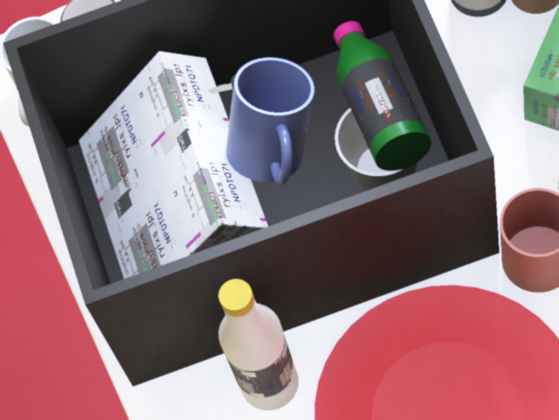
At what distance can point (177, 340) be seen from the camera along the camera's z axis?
73.16 inches

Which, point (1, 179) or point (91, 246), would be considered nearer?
point (91, 246)

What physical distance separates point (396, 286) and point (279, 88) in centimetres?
23.8

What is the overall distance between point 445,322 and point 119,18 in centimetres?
44.6

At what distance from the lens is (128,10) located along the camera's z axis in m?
1.858

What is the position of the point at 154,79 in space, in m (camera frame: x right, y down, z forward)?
(-0.127, -0.132, 1.905)

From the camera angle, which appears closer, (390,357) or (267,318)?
(267,318)

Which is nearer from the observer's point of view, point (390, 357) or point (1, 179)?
point (390, 357)

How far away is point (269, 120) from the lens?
70.39 inches

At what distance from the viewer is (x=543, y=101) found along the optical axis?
76.20 inches

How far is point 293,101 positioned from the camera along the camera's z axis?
1.861 meters

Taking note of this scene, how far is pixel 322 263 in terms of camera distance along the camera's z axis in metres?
1.814

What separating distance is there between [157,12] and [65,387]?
2.839 ft

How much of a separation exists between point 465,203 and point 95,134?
0.417 m

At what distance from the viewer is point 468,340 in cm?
188.9

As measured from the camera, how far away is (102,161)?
77.33 inches

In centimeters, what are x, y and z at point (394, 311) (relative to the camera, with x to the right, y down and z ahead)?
(11.6, 10.3, 190.1)
